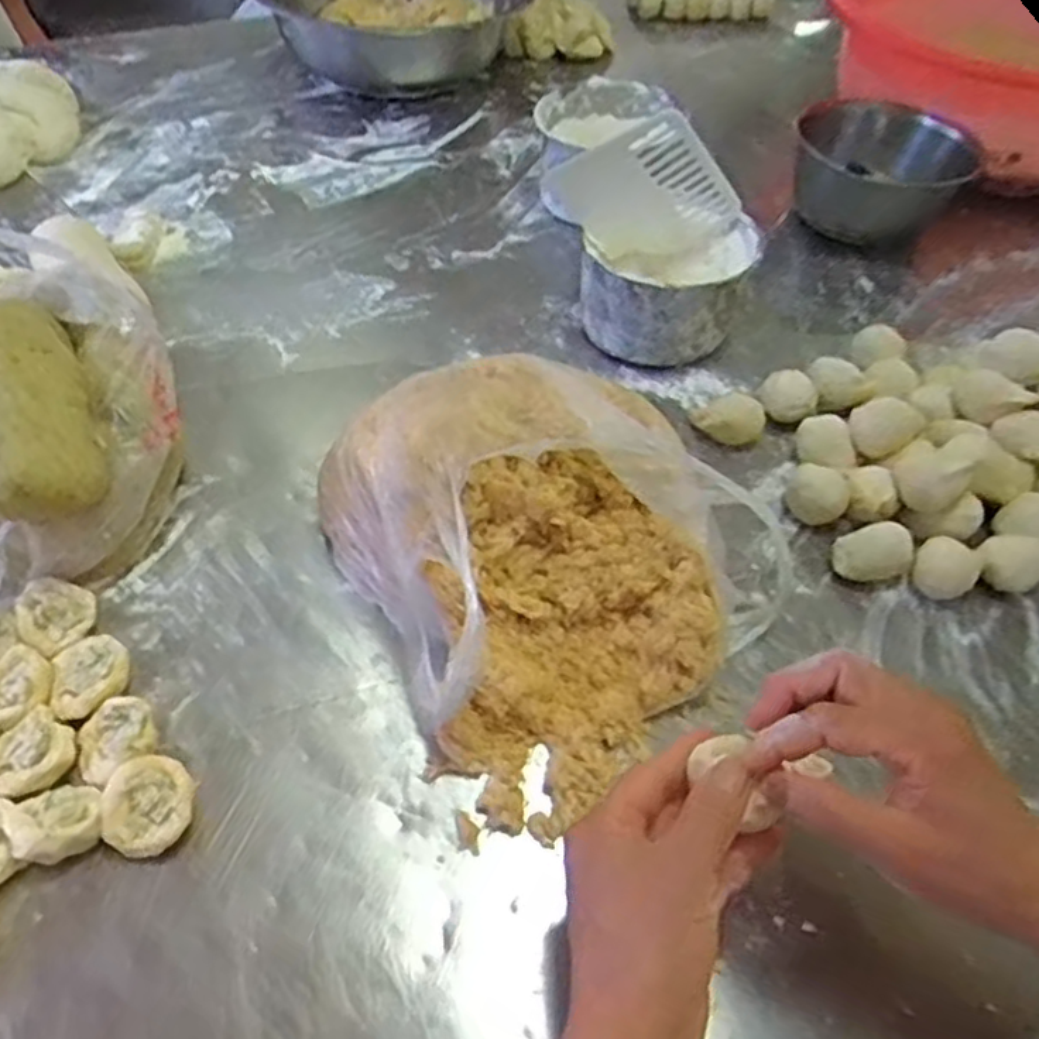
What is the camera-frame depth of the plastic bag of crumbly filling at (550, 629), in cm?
54.5
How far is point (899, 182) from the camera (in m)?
0.743
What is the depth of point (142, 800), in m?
0.461
